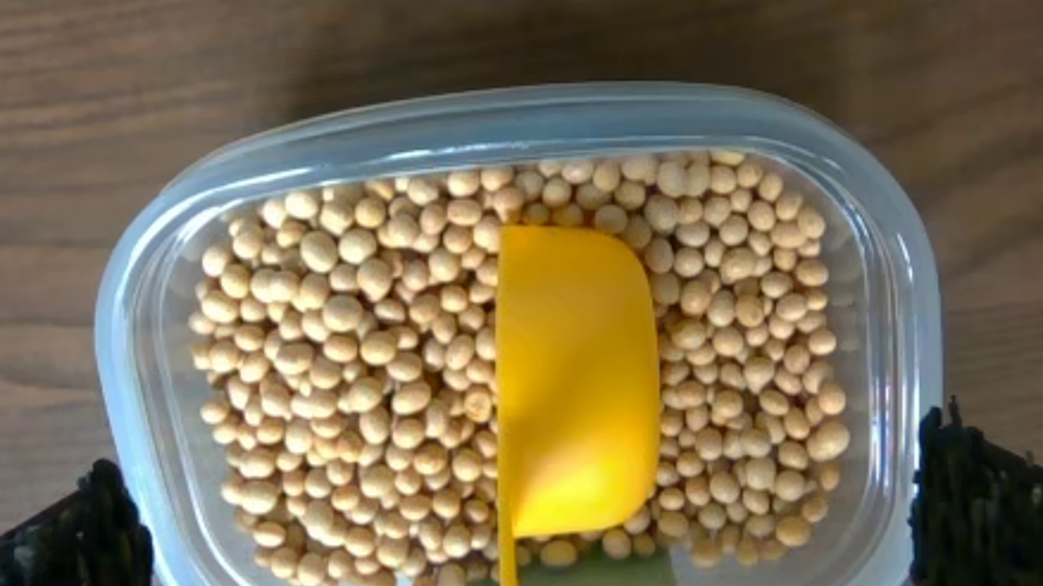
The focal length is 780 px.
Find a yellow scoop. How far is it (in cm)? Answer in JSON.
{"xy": [575, 377], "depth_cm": 14.8}
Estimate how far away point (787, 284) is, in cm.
16.3
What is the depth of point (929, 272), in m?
0.14
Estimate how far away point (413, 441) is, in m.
0.16
